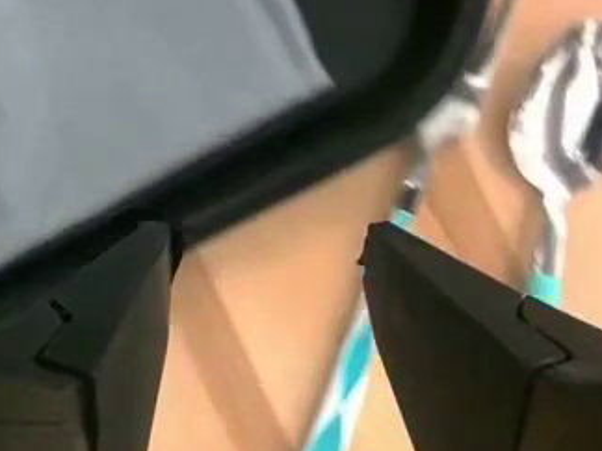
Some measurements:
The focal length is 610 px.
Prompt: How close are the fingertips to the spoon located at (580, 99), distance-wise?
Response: Approximately 14.5cm.

